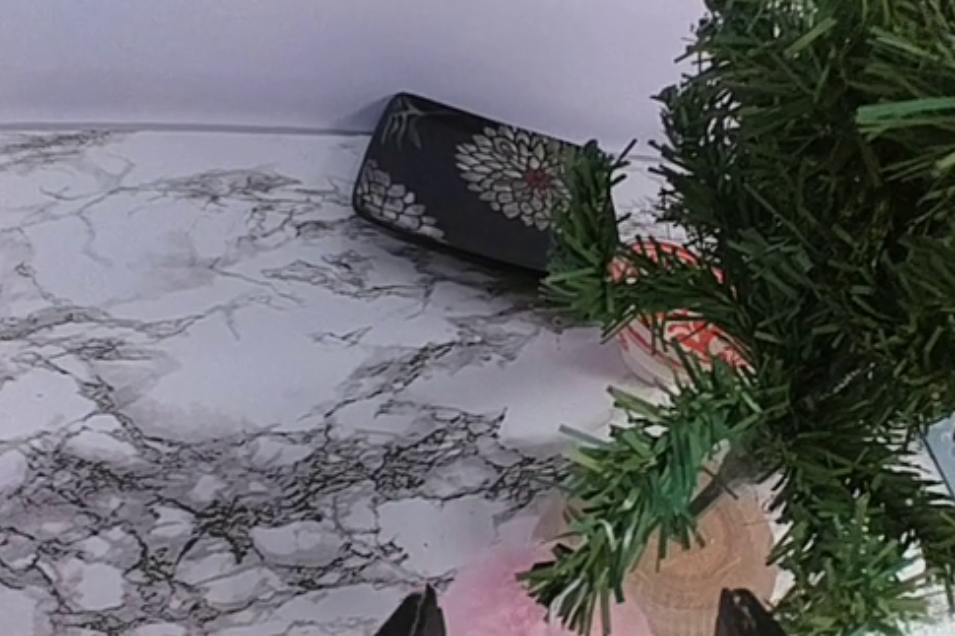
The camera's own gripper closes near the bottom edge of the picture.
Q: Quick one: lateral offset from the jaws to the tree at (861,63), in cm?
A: Just about 5.5 centimeters to the right.
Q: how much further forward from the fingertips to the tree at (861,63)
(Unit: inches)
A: Estimated 2.4 inches.
